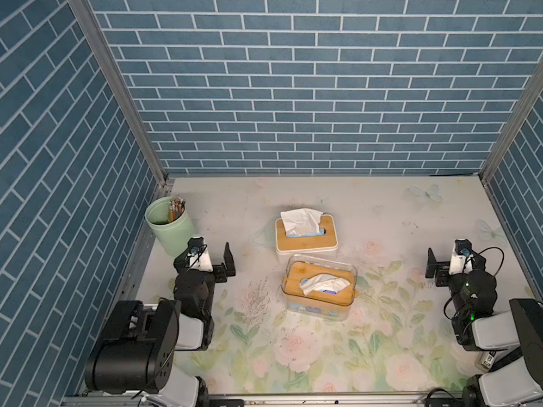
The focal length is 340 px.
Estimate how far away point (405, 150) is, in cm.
118.5
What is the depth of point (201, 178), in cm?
123.8
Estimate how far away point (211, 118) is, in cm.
108.4
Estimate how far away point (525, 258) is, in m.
1.066
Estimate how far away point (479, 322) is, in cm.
67.5
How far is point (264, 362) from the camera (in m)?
0.832
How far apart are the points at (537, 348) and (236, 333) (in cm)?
65.7
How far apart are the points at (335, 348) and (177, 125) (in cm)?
83.0
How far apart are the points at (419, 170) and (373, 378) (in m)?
0.748
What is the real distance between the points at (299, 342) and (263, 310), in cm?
13.0
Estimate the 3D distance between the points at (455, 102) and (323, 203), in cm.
51.8
